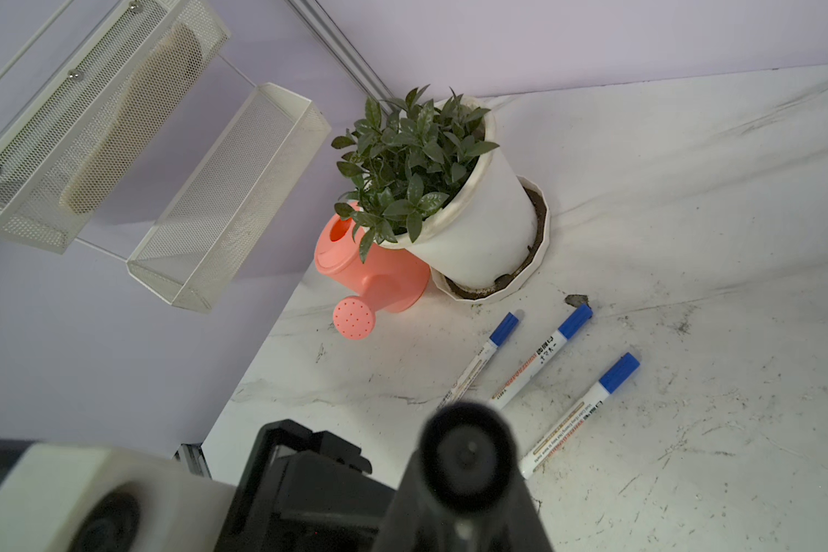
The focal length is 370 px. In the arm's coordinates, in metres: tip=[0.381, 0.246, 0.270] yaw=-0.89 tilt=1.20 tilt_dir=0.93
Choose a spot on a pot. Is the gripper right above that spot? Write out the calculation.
Pot: at (479, 245)
Going straight down, the gripper lands at: (648, 534)
Offset right in the image ~ -0.077 m
Offset up in the image ~ 0.215 m
Image right, in the arm's axes = (cos(yaw), sin(yaw)) = (cos(-0.89), sin(-0.89)) = (0.629, -0.777)
Image up, in the arm's axes = (-sin(yaw), cos(yaw)) = (0.777, 0.629)
Move = offset right * image right + offset up * image up = -0.077 * (0.629, -0.777) + 0.215 * (0.777, 0.629) = (0.119, 0.195) m
Target = tip + move = (0.381, 0.246) + (0.119, 0.195) = (0.500, 0.441) m
Length of the move = sqrt(0.119**2 + 0.195**2) = 0.228 m
Lined up (within 0.02 m)? 0.228 >= 0.02, so no
